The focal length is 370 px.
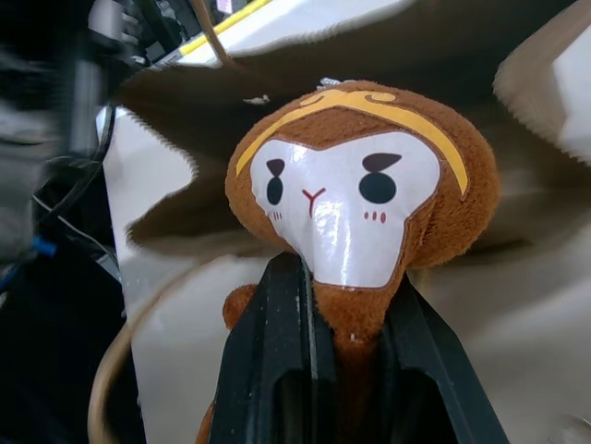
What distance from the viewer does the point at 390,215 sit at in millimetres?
68

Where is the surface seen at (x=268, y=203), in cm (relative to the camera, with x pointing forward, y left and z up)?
(8.6, 0.6, 0.5)

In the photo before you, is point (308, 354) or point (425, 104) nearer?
point (308, 354)

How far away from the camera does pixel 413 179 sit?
70 millimetres

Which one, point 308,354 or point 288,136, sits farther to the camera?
point 288,136

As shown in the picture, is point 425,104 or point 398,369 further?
point 425,104

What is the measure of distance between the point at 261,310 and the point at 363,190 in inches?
1.16

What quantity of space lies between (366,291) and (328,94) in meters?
0.054

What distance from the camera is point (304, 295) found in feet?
0.225

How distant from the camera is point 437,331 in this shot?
0.062 m

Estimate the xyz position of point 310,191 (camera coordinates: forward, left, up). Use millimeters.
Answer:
(74, -4, 7)

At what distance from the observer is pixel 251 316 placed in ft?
0.218

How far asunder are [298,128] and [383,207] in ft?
0.100

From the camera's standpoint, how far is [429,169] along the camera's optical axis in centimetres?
7.2

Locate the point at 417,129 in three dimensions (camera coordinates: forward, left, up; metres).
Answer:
(0.076, -0.026, 0.019)

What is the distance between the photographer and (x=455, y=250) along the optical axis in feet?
0.257

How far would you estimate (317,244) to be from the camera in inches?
2.69

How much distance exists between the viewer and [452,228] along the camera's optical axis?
7.4 centimetres

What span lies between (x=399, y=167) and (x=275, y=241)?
0.034 meters

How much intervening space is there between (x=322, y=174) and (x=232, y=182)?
3.5 centimetres
